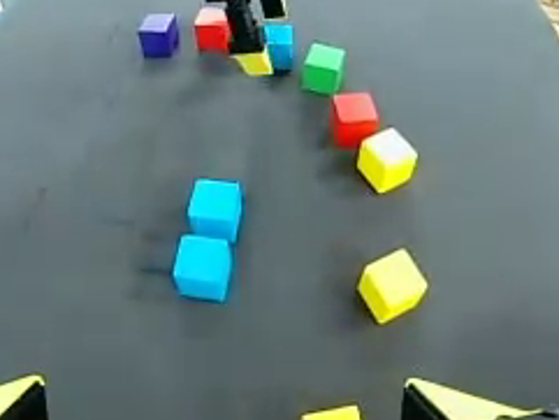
**Question:** Is the width of the blue cube @ (202, 265) under 0.7 inches? (Y/N)
**Answer:** N

**Question:** which way does the blue cube @ (202, 265) need to move to get to the yellow cube @ (388, 161)? left or right?
**Answer:** Right

**Question:** Pretend the robot grabs the blue cube @ (202, 265) and brings it to the red cube @ (356, 121). Does the gripper carry it left or right in the frame?
**Answer:** Right

**Question:** If the yellow cube @ (388, 161) were slid to the blue cube @ (202, 265), which way would it move in the image, down or up?
**Answer:** Down

**Question:** Toward the red cube @ (356, 121) in the image: is the blue cube @ (202, 265) moved up or down?
**Answer:** Up

